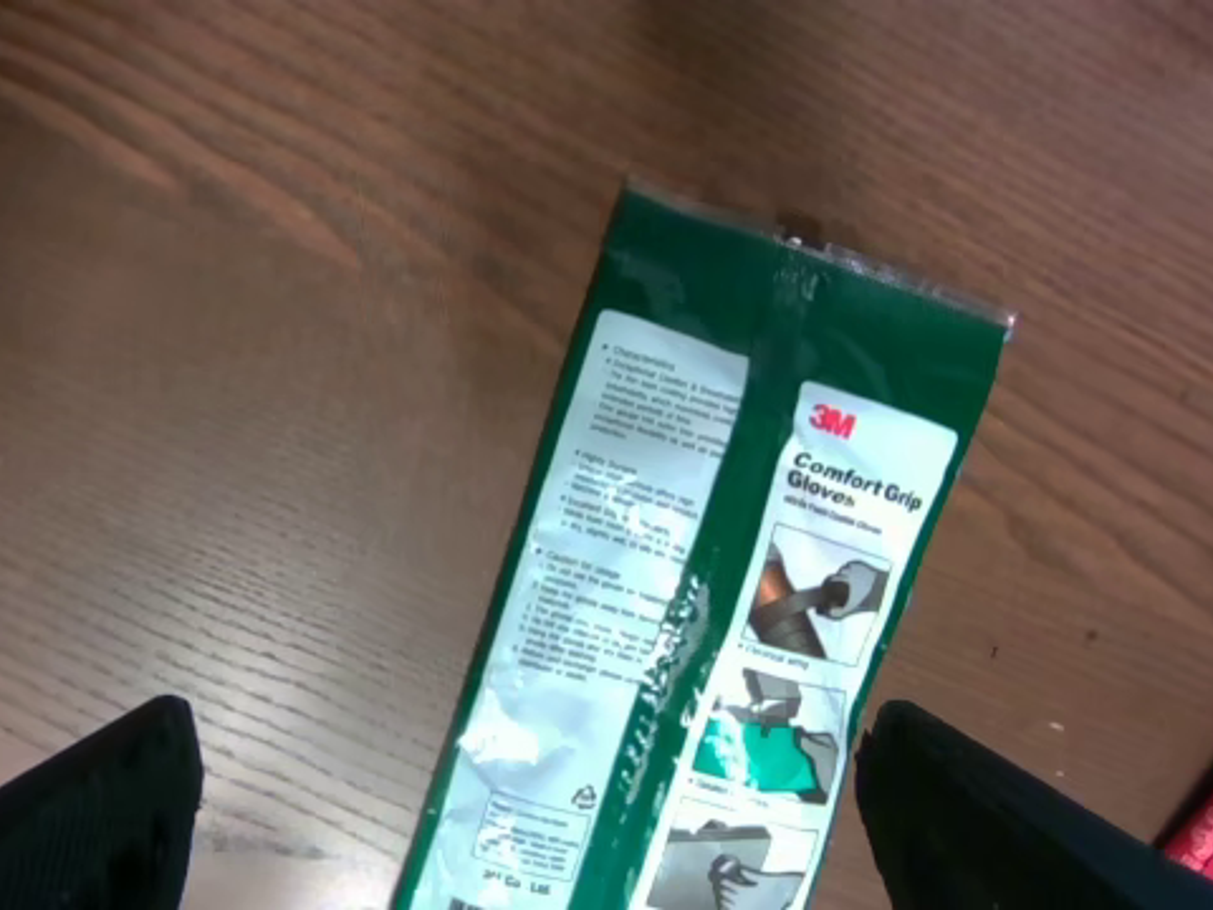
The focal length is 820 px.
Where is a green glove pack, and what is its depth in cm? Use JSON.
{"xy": [774, 388], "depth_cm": 26.3}
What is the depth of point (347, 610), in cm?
26.7
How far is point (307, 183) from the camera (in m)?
0.26
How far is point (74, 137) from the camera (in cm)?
25.1
